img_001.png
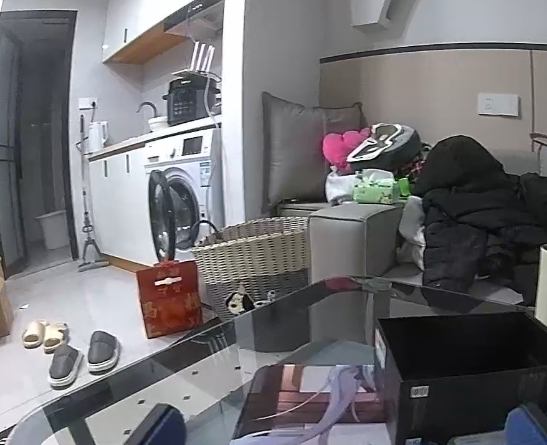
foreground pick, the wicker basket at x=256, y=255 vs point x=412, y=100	the wicker basket at x=256, y=255
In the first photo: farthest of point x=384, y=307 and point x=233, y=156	point x=233, y=156
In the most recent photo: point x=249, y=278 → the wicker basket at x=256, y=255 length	8 cm
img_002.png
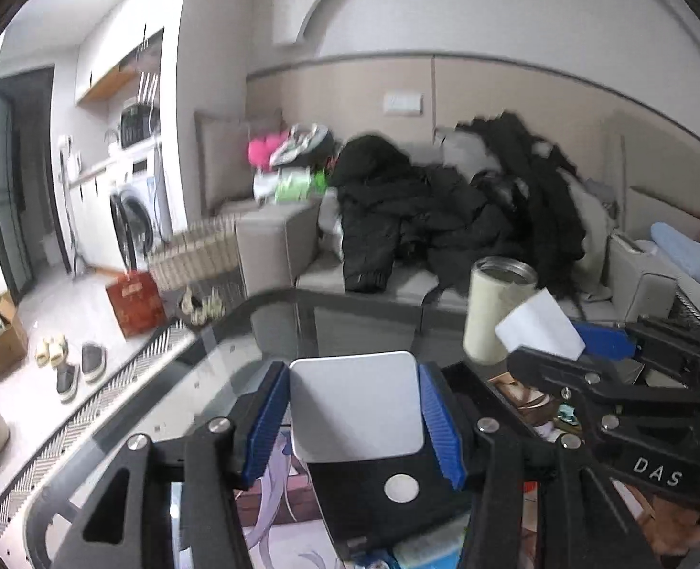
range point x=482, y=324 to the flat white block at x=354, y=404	28 cm
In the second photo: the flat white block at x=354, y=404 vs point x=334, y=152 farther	point x=334, y=152
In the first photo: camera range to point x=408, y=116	158 cm
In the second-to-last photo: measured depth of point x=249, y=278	127 cm
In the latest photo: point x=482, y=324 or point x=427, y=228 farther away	point x=427, y=228
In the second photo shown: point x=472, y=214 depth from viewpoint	77 cm
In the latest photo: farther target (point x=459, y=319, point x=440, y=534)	point x=459, y=319
